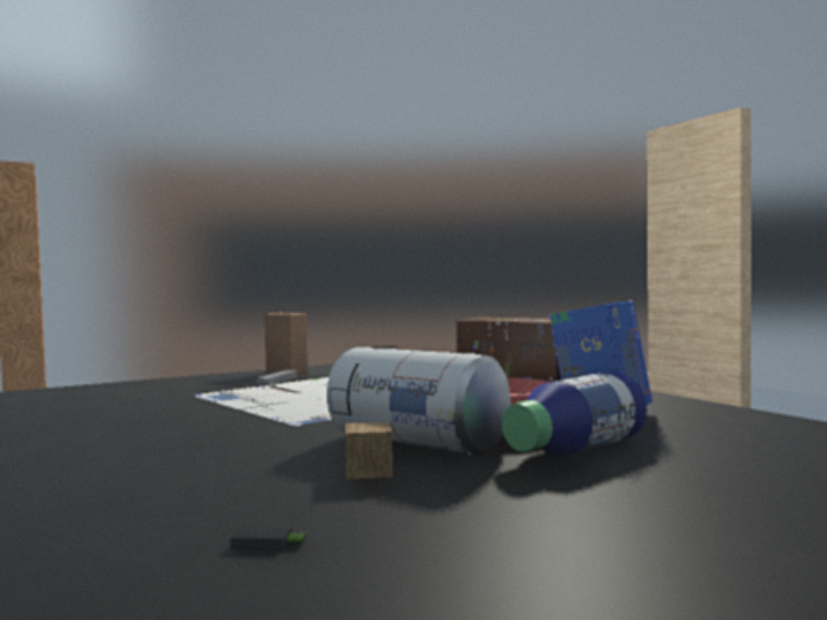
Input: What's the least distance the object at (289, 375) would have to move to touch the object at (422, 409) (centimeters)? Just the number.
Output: 26.8
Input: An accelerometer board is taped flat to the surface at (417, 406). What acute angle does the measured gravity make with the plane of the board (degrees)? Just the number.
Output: 3
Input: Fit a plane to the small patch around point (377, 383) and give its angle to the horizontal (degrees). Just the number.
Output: 66
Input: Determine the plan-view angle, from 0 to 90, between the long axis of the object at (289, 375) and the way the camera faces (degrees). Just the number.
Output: 21
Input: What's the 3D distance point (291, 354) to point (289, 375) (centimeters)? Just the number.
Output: 3.4
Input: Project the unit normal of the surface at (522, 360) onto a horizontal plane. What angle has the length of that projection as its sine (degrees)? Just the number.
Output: 90
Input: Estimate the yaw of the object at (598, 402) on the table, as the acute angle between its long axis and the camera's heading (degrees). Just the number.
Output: 50
